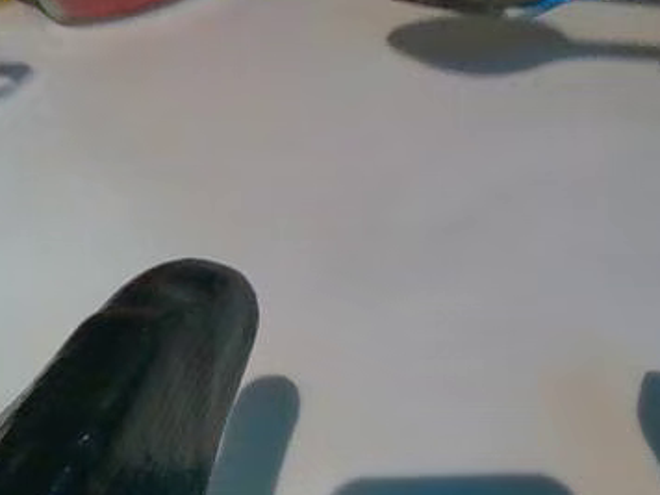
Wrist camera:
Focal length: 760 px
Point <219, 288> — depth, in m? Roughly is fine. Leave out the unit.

0.10

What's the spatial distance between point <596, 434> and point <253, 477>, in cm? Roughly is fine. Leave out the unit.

6

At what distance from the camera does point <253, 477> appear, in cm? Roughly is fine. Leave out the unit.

14

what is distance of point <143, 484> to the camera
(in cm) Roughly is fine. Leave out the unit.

7

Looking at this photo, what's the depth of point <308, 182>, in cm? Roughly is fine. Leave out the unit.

22

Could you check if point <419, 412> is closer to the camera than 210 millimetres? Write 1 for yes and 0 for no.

1

